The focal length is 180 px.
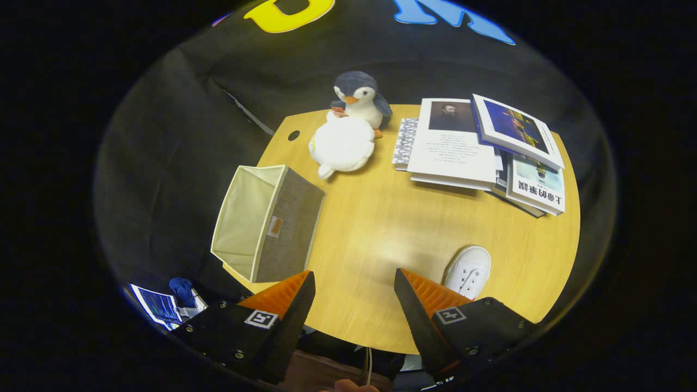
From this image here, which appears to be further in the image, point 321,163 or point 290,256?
point 321,163

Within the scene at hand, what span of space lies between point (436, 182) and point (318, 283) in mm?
370

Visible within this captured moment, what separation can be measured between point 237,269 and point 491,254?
0.56 meters

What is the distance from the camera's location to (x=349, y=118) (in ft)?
1.22

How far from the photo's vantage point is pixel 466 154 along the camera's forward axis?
0.851 ft

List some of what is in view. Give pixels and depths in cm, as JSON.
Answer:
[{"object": "white shoe", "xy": [468, 271], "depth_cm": 25.9}, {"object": "plush penguin", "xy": [360, 97], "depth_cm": 32.1}, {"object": "white plush toy", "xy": [343, 144], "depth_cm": 37.0}, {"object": "grey fabric storage box", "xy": [267, 223], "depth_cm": 28.6}, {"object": "wooden table", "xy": [381, 218], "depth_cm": 39.6}]

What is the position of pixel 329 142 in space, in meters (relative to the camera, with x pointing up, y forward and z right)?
(0.156, 0.377, -0.054)

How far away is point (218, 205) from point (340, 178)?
849 mm

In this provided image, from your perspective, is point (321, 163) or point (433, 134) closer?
point (433, 134)

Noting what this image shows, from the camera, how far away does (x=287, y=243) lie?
1.126ft

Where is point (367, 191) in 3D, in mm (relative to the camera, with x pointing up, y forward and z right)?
(31, 430, 33)

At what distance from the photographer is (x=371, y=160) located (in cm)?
45.8

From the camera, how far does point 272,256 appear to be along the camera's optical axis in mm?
305

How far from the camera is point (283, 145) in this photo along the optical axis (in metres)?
0.63

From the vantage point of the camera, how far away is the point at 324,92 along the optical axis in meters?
0.56

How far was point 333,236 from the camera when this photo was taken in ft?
1.37

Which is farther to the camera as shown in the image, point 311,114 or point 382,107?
point 311,114

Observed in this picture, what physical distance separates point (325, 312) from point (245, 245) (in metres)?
0.30
